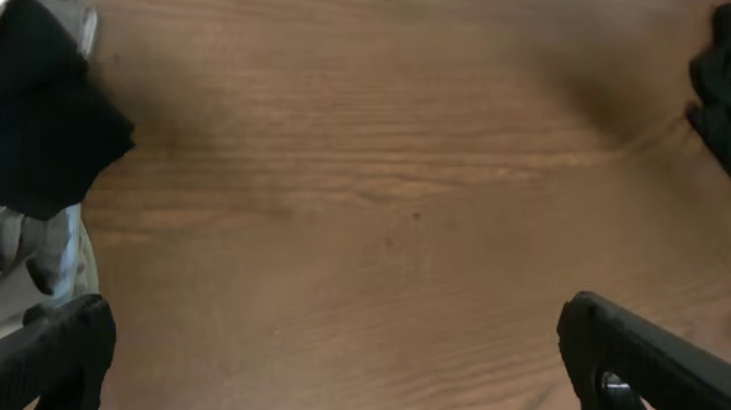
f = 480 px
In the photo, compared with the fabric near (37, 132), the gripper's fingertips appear lower.
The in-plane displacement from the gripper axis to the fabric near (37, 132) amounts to 164 millimeters left and 33 millimeters down.
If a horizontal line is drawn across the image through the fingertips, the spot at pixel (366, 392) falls below it.
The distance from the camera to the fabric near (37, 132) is 257 millimeters.
